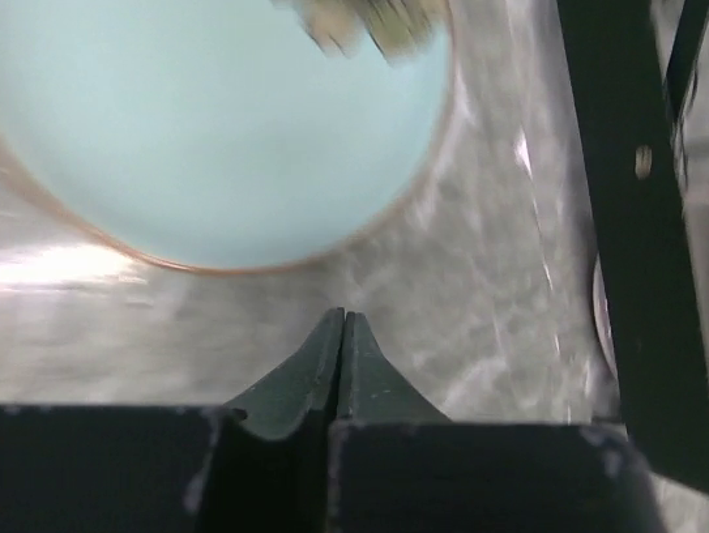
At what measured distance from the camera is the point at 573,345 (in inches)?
10.93

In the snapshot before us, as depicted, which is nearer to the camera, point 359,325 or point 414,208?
point 359,325

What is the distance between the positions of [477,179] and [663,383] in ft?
0.42

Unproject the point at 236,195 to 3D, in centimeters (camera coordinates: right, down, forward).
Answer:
(-5.0, -3.1, 22.1)

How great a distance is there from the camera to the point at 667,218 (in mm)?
212

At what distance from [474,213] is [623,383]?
11.3 centimetres

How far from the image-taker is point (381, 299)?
0.24 metres

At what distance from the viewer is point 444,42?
23.5 cm

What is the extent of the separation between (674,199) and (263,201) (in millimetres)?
174

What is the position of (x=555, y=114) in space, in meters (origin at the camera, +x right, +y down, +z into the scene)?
(0.111, -0.084, 0.277)

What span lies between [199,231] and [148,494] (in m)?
0.19

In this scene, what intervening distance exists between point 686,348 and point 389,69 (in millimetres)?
180

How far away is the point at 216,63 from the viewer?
21.7 cm

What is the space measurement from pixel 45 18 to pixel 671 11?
13.25 inches

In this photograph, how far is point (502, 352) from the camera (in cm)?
26.4

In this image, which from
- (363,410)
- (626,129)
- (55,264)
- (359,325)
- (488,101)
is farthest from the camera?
(488,101)

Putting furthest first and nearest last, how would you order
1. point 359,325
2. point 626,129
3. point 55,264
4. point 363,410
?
point 626,129, point 55,264, point 359,325, point 363,410

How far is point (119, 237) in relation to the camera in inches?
7.93

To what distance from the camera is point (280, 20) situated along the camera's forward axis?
225 millimetres

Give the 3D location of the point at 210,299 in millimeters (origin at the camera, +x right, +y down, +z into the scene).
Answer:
(-62, 14, 221)

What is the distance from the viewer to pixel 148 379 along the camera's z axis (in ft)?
0.70

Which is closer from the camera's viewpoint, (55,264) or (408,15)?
(55,264)
